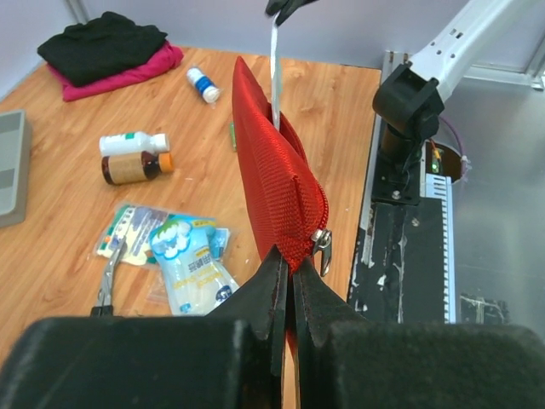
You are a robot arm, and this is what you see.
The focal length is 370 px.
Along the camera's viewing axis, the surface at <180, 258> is 0.463 meters out.
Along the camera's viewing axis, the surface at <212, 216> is 0.543 meters out.
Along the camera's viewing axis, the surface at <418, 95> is 0.465 meters out.
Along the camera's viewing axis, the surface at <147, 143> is 0.587 meters out.
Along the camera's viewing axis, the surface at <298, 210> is 0.114 meters out.
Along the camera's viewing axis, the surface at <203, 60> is 0.789 meters out.
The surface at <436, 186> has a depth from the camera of 0.554 meters.
